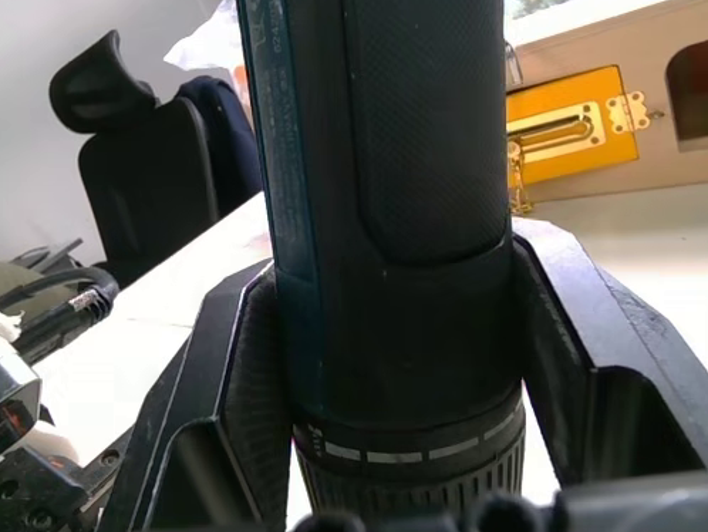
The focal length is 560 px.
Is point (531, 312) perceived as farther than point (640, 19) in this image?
No

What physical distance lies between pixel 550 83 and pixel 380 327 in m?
0.38

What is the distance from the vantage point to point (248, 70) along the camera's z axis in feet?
0.23

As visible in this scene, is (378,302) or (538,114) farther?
(538,114)

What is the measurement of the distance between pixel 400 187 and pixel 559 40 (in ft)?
1.19

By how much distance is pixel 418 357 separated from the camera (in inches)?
2.91

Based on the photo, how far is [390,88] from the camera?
6.3cm

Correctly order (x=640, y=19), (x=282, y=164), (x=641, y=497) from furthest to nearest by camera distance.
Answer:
1. (x=640, y=19)
2. (x=282, y=164)
3. (x=641, y=497)

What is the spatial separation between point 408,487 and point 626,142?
0.38 metres

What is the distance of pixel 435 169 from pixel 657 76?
0.37 m

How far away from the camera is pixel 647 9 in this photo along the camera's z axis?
1.126ft

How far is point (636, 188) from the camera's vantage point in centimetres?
40.7

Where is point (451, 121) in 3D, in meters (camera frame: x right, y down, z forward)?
(0.012, -0.017, 0.066)

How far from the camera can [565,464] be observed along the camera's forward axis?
0.07 metres

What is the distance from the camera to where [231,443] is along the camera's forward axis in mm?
62

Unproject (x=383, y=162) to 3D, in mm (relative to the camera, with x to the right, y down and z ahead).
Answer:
(3, -12, 66)

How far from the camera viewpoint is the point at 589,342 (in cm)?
6.2

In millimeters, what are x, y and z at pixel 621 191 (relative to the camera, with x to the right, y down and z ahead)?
(198, -55, 412)

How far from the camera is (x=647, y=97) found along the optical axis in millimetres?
373

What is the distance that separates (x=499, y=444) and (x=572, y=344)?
0.082 feet

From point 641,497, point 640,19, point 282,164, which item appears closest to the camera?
point 641,497

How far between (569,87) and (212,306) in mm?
378

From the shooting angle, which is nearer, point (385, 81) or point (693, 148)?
point (385, 81)
